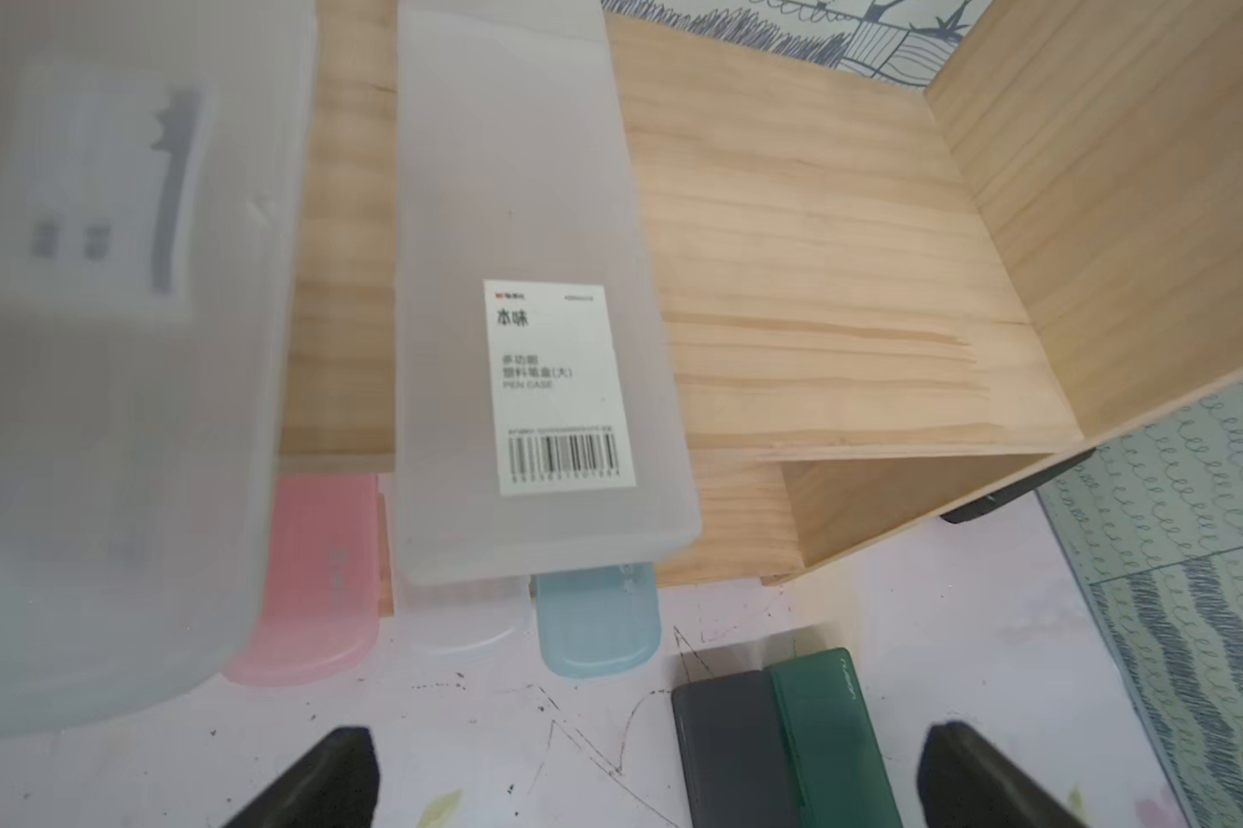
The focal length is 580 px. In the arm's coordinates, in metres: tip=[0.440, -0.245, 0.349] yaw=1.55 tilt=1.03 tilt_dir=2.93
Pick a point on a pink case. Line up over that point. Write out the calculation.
Pink case: at (318, 625)
Spot straight below the gripper: (493, 783)
Offset right in the picture ≈ -0.104 m
Offset up in the picture ≈ 0.066 m
Picture right, in the arm's axes = (cos(yaw), sin(yaw)) = (cos(1.55), sin(1.55)) = (0.021, 1.000)
Picture up, in the arm's axes = (-sin(yaw), cos(yaw)) = (-1.000, 0.021)
Move = offset right * picture right + offset up * picture up = -0.104 * (0.021, 1.000) + 0.066 * (-1.000, 0.021) = (-0.068, -0.103) m
New position = tip + move = (0.440, -0.245) + (-0.068, -0.103) = (0.372, -0.348) m
Distance to move = sqrt((-0.068)^2 + (-0.103)^2) = 0.123 m
Lined up to begin with (within 0.02 m)? 0.123 >= 0.02, so no
